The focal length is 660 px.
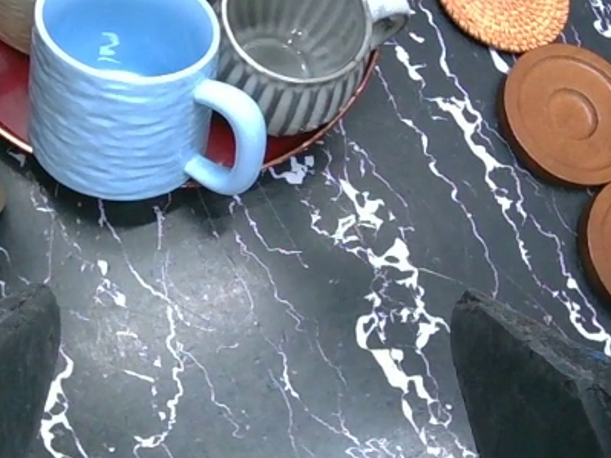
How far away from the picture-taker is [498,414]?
0.124 meters

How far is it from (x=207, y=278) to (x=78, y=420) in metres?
0.107

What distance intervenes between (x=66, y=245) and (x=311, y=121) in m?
0.160

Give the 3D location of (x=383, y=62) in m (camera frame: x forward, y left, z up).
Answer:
(0.467, -0.054, 0.117)

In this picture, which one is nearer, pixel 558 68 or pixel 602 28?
pixel 558 68

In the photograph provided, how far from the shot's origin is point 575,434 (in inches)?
3.72

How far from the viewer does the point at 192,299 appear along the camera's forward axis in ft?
1.272

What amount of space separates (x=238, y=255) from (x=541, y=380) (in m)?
0.307

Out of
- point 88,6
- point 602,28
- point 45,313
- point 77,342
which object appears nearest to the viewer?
point 45,313

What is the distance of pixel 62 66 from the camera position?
0.964ft

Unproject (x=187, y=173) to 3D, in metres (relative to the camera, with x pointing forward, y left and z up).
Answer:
(0.362, 0.065, 0.030)

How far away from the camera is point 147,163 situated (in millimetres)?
337

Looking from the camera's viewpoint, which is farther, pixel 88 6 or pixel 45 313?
pixel 88 6

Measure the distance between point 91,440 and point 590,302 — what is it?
32.8 cm

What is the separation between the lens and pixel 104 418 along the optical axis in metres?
0.358

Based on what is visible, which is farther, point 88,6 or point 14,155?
point 14,155

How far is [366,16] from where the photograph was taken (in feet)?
1.241

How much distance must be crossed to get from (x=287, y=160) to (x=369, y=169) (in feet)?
0.222

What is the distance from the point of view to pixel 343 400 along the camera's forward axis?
39.3cm

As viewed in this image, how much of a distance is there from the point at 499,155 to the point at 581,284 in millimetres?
102

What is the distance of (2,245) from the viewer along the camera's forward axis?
369 millimetres

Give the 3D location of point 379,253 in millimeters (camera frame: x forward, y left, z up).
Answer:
(425, -46, -16)

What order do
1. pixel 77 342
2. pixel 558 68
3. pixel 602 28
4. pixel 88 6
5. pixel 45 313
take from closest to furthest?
pixel 45 313, pixel 88 6, pixel 77 342, pixel 558 68, pixel 602 28
